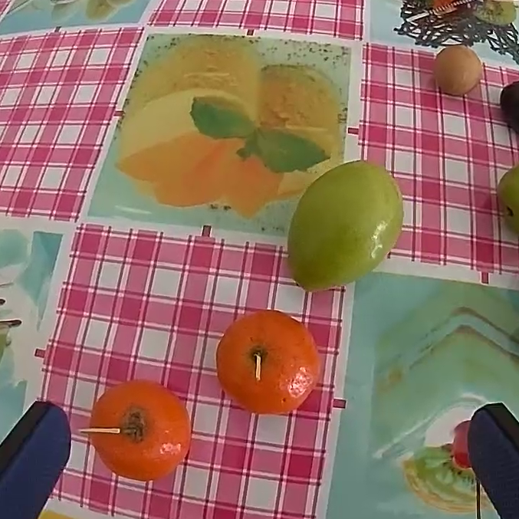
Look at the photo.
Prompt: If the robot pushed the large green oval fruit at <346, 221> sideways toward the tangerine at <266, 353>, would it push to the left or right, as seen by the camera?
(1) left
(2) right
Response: 1

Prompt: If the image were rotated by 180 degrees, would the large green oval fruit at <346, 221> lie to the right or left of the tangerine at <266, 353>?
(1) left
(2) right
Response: 1

